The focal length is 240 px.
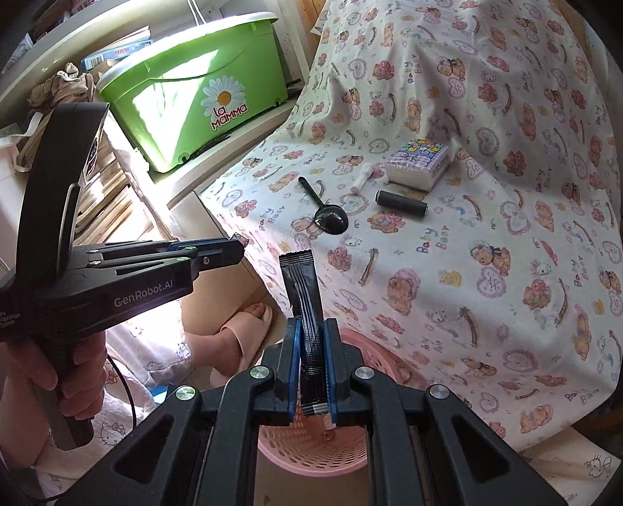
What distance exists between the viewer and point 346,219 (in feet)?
0.73

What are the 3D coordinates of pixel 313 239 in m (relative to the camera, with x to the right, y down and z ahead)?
(0.001, -0.012, 0.220)

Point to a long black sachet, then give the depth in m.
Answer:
(301, 288), 0.138 m

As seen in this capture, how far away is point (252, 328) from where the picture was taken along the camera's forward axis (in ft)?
1.97

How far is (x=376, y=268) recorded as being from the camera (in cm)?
18.2

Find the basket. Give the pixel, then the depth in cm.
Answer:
[307, 447], 34.7 cm

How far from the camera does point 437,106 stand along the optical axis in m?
0.23

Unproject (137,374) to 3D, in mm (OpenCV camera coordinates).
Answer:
(-257, 175, 258)

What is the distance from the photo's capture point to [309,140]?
0.38m

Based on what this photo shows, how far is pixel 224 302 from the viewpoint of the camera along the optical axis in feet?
2.00

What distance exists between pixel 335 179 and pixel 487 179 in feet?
0.57

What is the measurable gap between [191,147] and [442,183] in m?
0.47

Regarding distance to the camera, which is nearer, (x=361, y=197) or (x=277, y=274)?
(x=361, y=197)

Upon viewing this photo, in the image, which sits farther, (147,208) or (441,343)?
(147,208)

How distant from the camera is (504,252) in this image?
0.15m

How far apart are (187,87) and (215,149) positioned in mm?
154

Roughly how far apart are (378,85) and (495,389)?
1.301 ft

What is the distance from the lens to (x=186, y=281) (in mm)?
106

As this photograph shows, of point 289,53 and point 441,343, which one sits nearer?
point 441,343

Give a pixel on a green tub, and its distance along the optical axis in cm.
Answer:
(192, 94), 37.3 cm

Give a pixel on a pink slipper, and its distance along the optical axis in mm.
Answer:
(248, 328), 596 mm
